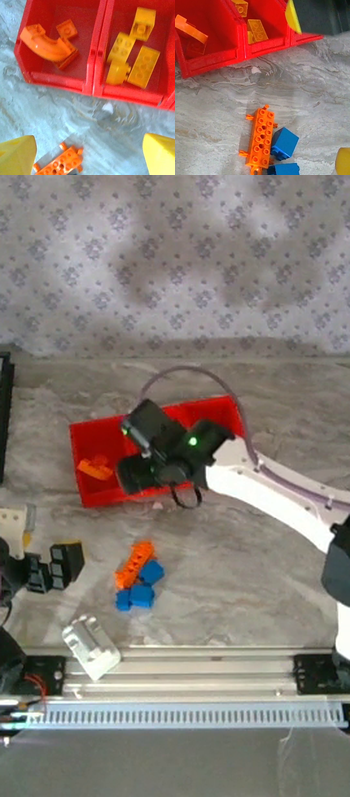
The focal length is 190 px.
Prompt: Tell me the gap between the fingertips and the loose legos at [260, 137]. [millimeters]
Response: approx. 218 mm

